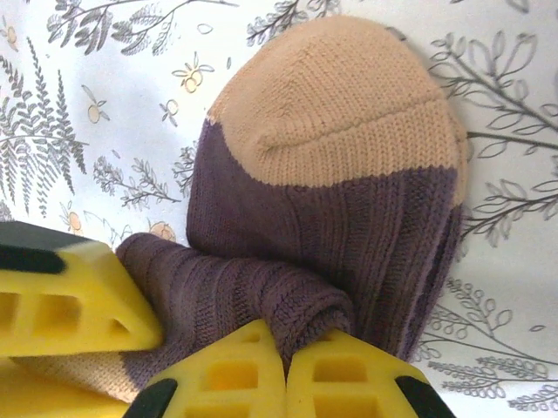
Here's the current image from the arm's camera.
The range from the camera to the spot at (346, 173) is 3.1 in.
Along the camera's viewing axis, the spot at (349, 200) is 3.2 in out.
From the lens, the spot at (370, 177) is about 3.1 in away.
